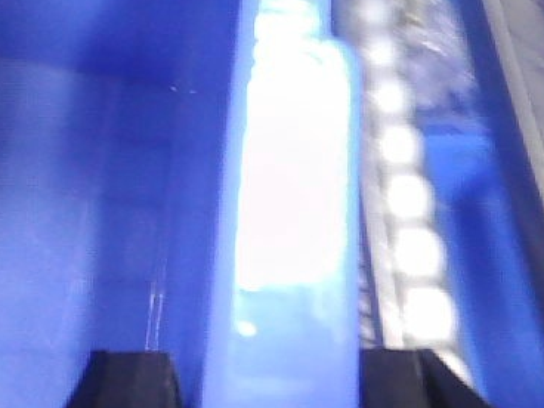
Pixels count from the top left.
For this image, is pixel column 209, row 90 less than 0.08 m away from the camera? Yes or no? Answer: No.
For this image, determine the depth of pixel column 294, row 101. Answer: Somewhere near 0.106 m.
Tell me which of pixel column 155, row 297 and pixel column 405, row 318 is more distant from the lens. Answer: Pixel column 405, row 318 is more distant.
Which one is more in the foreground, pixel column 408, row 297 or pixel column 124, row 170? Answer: It's pixel column 124, row 170.
